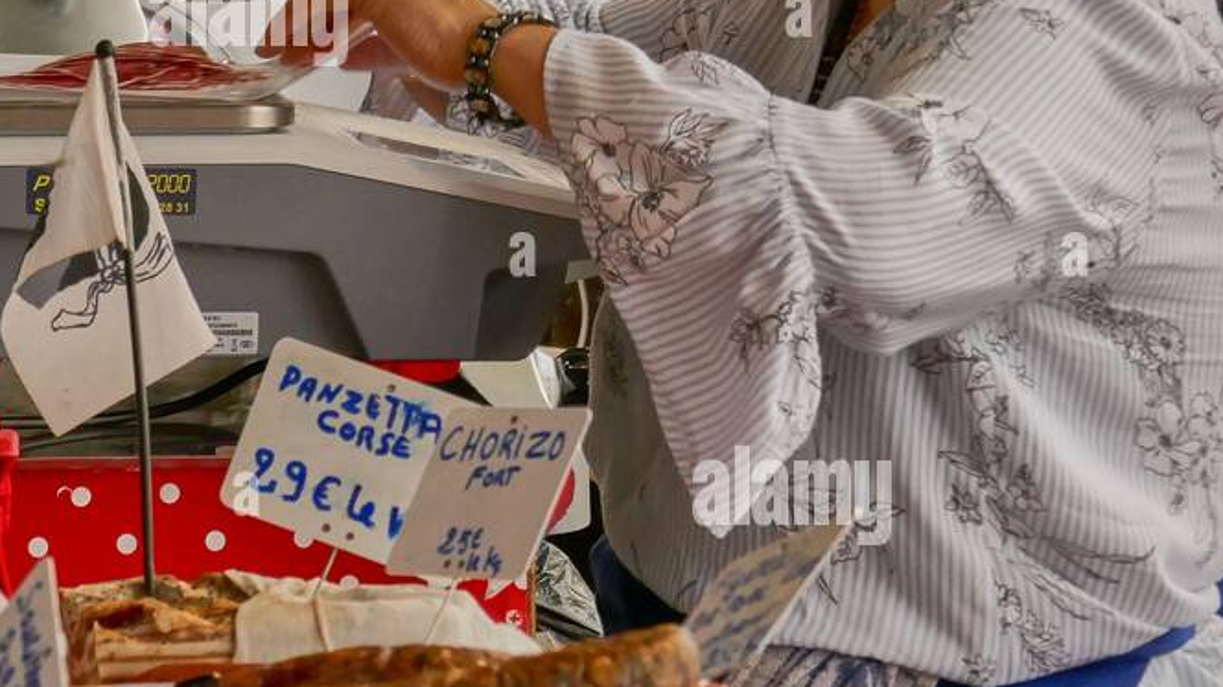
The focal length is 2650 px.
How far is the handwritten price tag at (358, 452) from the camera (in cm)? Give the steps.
Opposite edges: (244, 423), (420, 486)
Actual size: about 11.4 cm
Size in pixels = sqrt((420 - 244)^2 + (486 - 423)^2) = 187 px
Depth = focal length * actual size / size in pixels = 2650 * 11.4 / 187 = 161.6 cm
